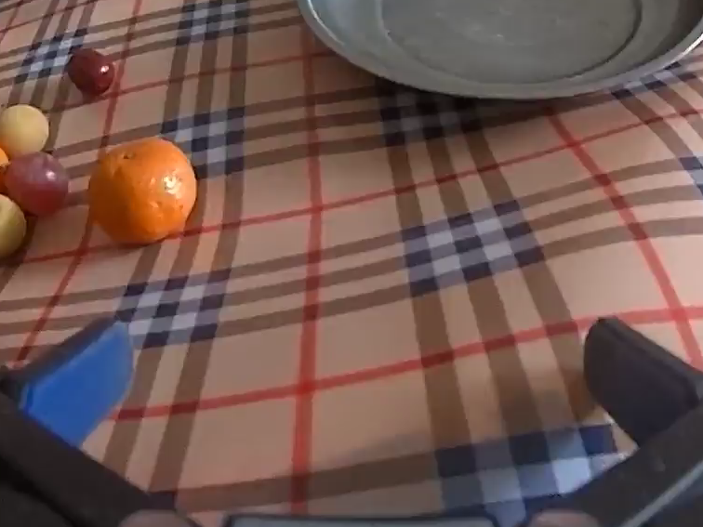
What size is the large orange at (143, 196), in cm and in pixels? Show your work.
Actual size: about 3.9 cm
Edges: (126, 143), (158, 240)
Apparent size = sqrt((158 - 126)^2 + (240 - 143)^2) = 102 px
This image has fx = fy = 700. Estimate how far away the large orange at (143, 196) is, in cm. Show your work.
Depth = focal length * actual size / apparent size = 700 * 3.9 / 102 = 26.8 cm
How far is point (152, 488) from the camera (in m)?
0.149
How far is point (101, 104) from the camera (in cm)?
33.1
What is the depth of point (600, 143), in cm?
24.7
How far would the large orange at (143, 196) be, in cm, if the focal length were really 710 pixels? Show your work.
Depth = focal length * actual size / apparent size = 710 * 3.9 / 102 = 27.1 cm
